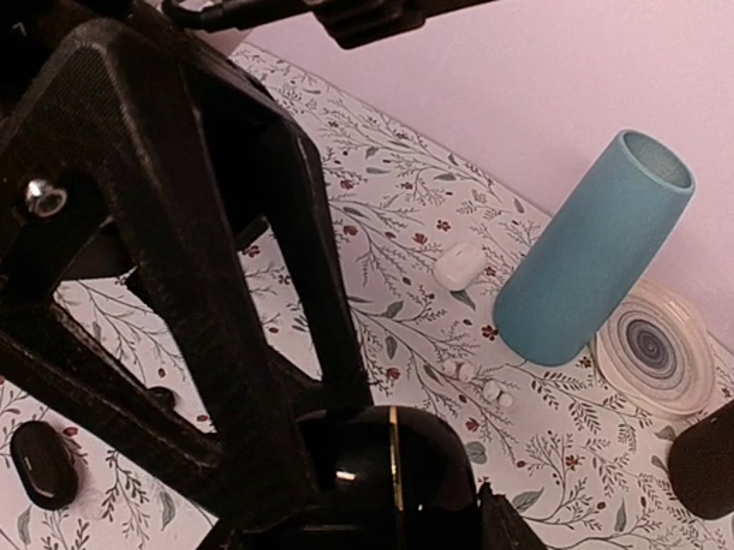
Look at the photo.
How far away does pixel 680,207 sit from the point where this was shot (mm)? About 284 millimetres from the camera.
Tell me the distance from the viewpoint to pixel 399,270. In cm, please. Around 46.7 centimetres.
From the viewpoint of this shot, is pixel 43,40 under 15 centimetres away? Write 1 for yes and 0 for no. 1
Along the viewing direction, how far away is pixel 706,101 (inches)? Estimated at 15.7 inches.
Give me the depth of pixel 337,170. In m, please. I'd say 0.553 metres.
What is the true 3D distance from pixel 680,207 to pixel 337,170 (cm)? That's roughly 37.6 centimetres.
